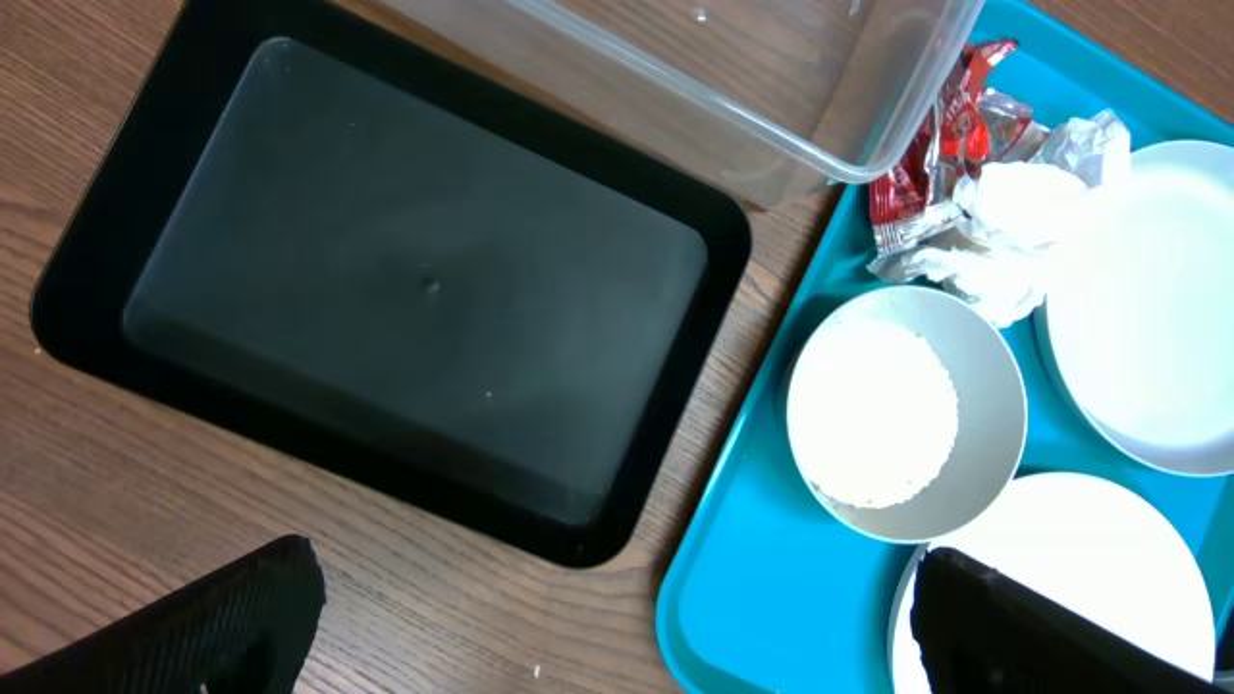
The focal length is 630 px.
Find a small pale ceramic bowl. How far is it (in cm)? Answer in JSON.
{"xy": [928, 311], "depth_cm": 31.0}
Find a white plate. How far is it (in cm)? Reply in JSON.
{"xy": [1132, 319], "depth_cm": 35.8}
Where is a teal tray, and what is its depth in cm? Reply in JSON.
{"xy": [774, 608], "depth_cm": 32.8}
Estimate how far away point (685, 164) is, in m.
0.33
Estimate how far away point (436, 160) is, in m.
0.31
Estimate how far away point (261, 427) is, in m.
0.30
